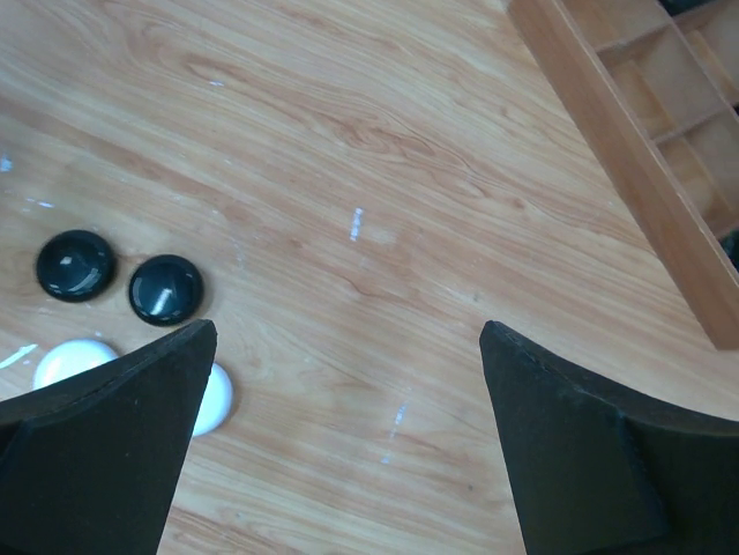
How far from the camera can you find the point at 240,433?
0.301 m

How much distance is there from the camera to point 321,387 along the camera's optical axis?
0.315 meters

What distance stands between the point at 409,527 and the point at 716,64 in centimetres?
48.4

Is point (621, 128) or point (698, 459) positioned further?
point (621, 128)

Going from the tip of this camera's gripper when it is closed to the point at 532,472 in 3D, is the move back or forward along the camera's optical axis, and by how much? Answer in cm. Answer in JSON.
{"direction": "back", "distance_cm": 4.1}

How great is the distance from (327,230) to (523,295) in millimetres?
161

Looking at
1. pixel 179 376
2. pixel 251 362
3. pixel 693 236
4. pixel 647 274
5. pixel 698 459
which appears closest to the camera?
pixel 698 459

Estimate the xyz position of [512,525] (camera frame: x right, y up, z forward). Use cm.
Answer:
(10.3, -17.7, 31.4)

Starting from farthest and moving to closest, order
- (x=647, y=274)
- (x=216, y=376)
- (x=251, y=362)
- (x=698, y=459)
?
1. (x=647, y=274)
2. (x=251, y=362)
3. (x=216, y=376)
4. (x=698, y=459)

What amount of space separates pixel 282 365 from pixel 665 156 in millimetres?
374

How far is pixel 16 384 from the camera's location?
28.8cm

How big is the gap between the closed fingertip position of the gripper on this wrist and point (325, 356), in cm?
17.7

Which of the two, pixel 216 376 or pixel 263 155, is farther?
pixel 263 155

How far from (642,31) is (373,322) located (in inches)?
13.36

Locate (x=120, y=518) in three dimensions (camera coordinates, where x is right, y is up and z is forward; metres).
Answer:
(-0.052, -0.052, 0.094)

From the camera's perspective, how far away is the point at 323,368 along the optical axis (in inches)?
12.52

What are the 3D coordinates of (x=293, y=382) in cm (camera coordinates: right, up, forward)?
(-5.0, -7.5, 31.3)

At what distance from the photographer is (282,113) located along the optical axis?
1.158 feet

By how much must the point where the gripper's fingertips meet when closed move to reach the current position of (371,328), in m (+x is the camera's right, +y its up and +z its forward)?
(0.010, -0.020, 0.180)

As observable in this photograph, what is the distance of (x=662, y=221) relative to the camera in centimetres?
35.7

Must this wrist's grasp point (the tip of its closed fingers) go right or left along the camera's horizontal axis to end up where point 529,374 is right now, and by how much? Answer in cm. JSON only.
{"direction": "right", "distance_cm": 4.7}

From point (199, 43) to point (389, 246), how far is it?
0.223 metres

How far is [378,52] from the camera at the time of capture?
377mm

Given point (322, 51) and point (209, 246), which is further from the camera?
point (322, 51)

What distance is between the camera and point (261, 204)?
336mm

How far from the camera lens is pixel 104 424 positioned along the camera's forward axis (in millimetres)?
88

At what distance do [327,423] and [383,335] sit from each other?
0.240ft
